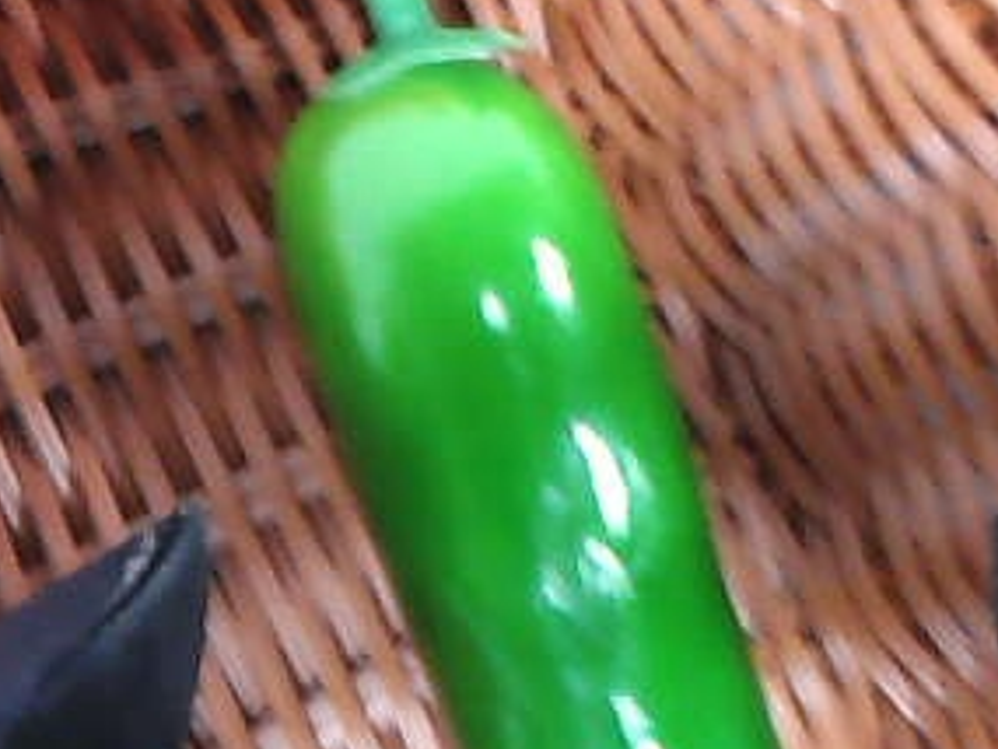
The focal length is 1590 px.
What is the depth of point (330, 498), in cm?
17.1
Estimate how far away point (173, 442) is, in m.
0.170
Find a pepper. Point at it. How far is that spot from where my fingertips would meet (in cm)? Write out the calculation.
Where the fingertips would meet: at (607, 557), depth ≈ 13.3 cm
Pepper: at (460, 278), depth ≈ 14.3 cm
Forward = object depth − fingertip depth = 14.3 − 13.3 = 1.0 cm
Right of the fingertips ≈ -1.3 cm
Down from the fingertips ≈ -2.3 cm
Distance = √(forward² + right² + down²) = √(1.0² + (-1.3)² + (-2.3)²) = 2.8 cm
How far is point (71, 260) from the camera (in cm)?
17.1
